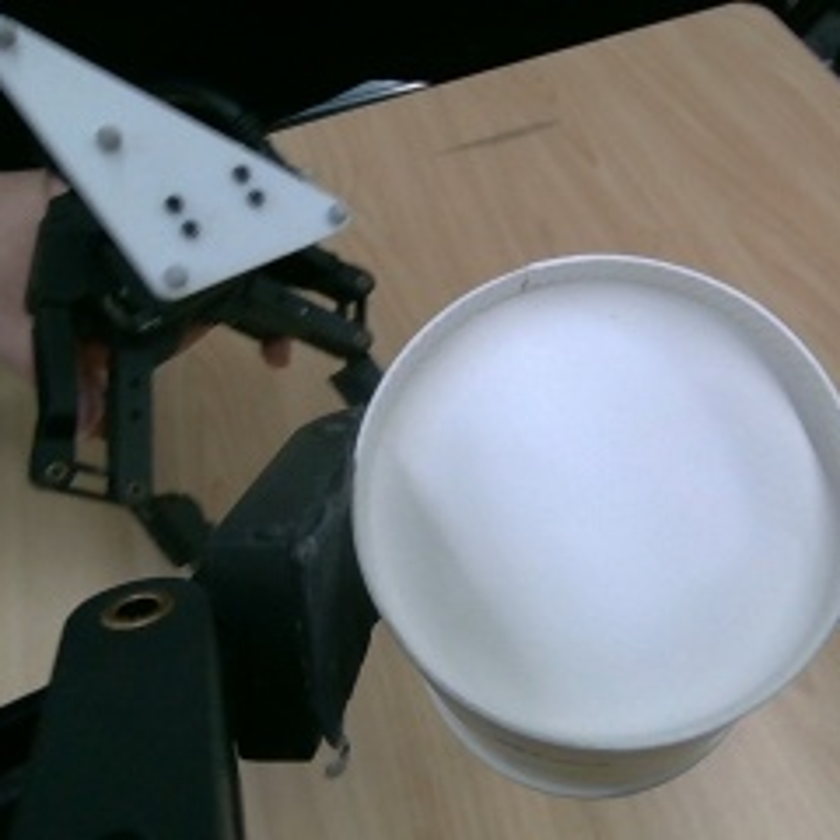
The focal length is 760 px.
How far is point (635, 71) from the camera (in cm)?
55.0
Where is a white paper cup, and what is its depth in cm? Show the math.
Pixel: (614, 512)
Edges: (406, 646), (822, 368)
Apparent size = √((822 - 406)² + (646 - 368)²) = 500 px
Physical size ≈ 5.4 cm
Distance = focal length × physical size / apparent size = 760 × 5.4 / 500 = 8.2 cm
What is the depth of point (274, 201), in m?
0.210
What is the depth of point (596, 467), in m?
0.084
